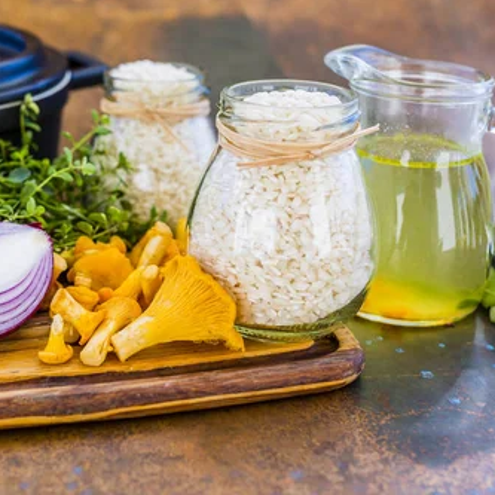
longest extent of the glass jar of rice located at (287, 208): 4.3 inches.
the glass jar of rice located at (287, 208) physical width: 2.9 inches.
